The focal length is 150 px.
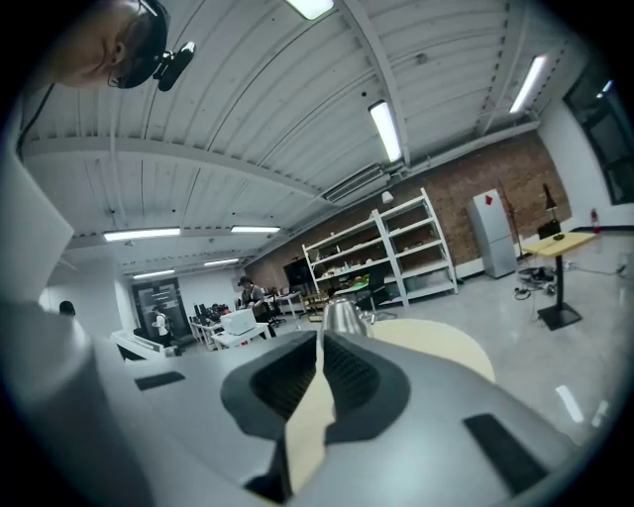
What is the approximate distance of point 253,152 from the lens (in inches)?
60.76

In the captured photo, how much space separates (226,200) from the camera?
7.314 ft

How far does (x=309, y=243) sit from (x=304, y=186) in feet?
6.347

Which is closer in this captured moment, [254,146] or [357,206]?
[254,146]

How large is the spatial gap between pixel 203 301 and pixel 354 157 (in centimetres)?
635.1

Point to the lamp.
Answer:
(340, 316)

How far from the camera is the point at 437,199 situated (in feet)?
8.044

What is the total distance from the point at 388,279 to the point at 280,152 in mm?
2855

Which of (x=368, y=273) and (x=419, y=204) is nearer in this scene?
(x=419, y=204)

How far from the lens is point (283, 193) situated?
2.678 m

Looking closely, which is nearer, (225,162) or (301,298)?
(225,162)

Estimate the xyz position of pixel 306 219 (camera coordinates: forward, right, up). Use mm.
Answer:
(4242, -305, 1056)

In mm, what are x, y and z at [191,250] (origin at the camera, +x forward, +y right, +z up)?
(3382, -3409, 161)

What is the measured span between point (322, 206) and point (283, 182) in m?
1.743

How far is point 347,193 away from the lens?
288.1cm

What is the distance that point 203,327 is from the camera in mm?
2721

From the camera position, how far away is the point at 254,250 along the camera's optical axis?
5.227 metres

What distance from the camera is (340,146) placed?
1.909 metres
